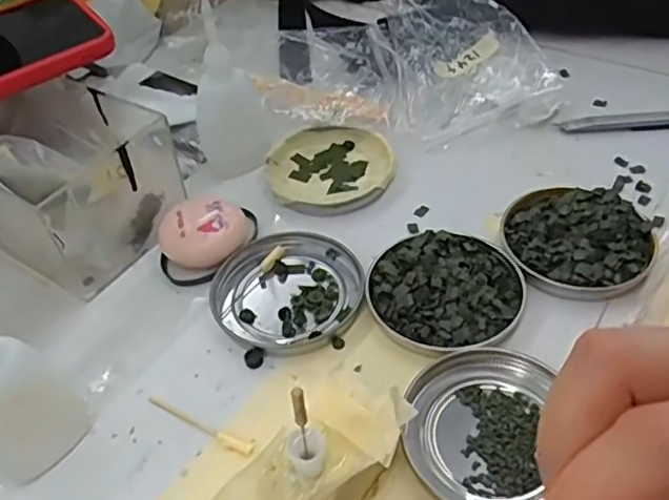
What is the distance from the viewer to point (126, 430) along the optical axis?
30.1 cm

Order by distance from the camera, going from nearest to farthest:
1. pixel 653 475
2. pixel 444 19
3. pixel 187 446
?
pixel 653 475, pixel 187 446, pixel 444 19

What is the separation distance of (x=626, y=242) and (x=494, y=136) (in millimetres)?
112

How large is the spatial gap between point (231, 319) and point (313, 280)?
49mm

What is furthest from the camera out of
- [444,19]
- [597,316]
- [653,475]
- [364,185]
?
[444,19]

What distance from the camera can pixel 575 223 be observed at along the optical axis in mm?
357

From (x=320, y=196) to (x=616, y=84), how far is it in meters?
0.235

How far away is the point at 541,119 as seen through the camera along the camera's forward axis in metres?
0.433

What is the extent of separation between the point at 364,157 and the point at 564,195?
0.129m

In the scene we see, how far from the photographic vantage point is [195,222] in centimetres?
36.1

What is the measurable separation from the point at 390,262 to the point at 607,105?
21.9 centimetres

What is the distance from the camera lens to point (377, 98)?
17.83 inches

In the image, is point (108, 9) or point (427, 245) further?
point (108, 9)

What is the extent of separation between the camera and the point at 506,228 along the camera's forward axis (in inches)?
14.32

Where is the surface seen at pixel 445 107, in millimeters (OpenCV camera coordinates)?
(75, -96, 440)

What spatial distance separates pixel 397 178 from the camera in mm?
402

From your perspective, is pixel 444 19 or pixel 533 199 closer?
pixel 533 199

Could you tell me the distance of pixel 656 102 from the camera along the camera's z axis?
0.444 metres

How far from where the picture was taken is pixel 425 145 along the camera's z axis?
430 mm

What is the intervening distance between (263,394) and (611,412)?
0.189m

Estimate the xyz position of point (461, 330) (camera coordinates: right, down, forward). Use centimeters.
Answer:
(6.2, 3.9, 31.7)

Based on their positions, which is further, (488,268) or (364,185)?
(364,185)

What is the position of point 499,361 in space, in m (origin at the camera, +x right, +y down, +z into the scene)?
(0.077, 0.052, 0.303)
